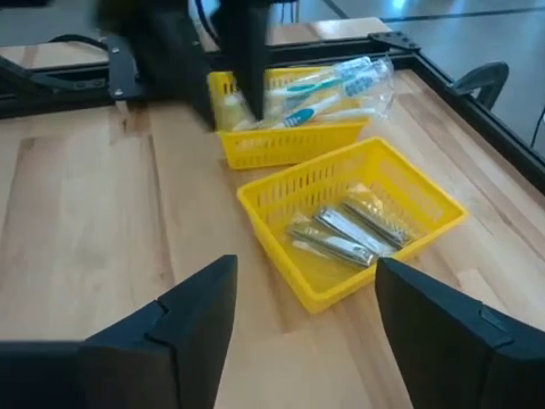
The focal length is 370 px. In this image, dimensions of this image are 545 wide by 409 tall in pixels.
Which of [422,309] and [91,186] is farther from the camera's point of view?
[91,186]

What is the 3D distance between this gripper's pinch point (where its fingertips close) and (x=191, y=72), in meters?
0.116

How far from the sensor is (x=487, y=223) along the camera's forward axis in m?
0.357

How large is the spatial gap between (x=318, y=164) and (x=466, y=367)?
0.873 feet

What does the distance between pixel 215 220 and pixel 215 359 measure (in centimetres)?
26.6

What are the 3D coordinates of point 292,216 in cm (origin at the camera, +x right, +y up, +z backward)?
(1.8, -1.1, -34.2)

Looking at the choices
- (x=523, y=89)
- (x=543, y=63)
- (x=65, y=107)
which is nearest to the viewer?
(x=65, y=107)

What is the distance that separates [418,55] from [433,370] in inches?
22.28

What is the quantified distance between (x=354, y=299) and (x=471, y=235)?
0.459 ft

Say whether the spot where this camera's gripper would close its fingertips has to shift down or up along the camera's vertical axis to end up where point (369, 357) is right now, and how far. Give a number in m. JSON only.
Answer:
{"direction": "down", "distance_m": 0.092}

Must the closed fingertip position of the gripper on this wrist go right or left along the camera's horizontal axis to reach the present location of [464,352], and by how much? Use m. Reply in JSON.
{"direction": "right", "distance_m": 0.021}

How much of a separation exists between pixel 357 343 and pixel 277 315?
0.206 feet

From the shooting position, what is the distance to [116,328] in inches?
2.49

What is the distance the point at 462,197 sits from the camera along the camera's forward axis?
1.247 feet

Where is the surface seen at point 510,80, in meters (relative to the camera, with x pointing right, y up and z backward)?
(1.459, 0.763, -2.223)

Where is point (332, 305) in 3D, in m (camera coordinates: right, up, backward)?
(0.048, -0.080, -0.293)

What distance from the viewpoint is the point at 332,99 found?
0.372 meters

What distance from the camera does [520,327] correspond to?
6.4 cm

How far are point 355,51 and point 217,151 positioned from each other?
0.994 ft

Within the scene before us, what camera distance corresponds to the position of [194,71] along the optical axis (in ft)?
0.572

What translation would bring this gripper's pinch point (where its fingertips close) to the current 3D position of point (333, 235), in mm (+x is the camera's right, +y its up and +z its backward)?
(42, -9, -220)

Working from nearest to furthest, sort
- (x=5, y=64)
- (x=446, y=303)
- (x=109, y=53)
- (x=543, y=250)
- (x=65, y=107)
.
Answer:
(x=446, y=303) < (x=543, y=250) < (x=5, y=64) < (x=65, y=107) < (x=109, y=53)

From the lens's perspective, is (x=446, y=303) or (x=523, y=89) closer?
(x=446, y=303)

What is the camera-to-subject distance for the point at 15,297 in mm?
285

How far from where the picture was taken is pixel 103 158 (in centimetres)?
39.2

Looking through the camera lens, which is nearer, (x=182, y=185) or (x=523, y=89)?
(x=182, y=185)

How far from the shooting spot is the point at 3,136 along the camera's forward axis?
0.408 meters
